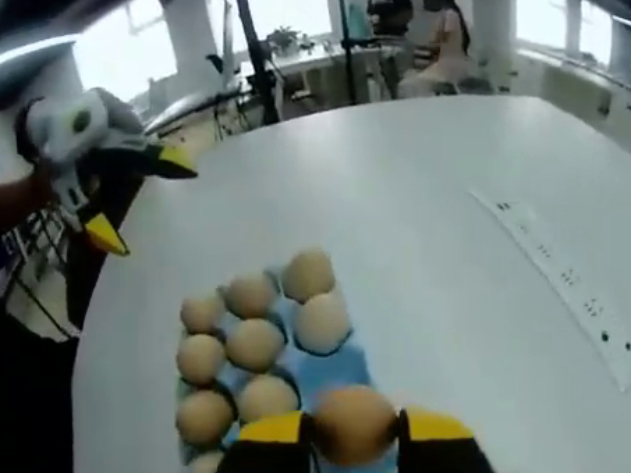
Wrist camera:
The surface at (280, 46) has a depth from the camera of 256.9 centimetres.
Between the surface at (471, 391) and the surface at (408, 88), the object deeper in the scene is the surface at (408, 88).
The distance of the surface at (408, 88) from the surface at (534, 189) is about 184.0 centimetres.
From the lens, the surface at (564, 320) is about 18.4 centimetres away.
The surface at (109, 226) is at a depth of 21.8 centimetres.
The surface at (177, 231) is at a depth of 41.7 centimetres.
